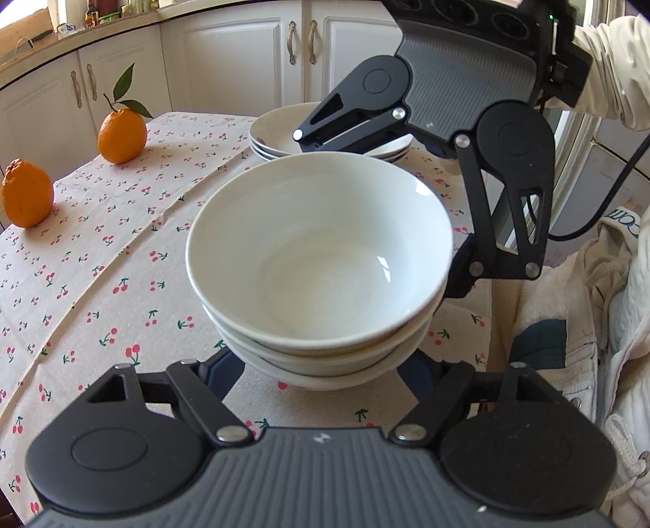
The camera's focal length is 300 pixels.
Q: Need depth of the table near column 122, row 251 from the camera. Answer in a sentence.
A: Its depth is about 224 mm.
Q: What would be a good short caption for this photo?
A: Robot grippers at a stack of bowls
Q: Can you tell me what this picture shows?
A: Robot grippers surround a stack of white bowls on a cherry-patterned tablecloth, with plates, two oranges and kitchen cupboards behind.
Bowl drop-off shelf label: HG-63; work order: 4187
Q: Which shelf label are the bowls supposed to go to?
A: The bowls should go to the shelf labelled HG-63.
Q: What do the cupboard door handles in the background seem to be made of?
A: Metal
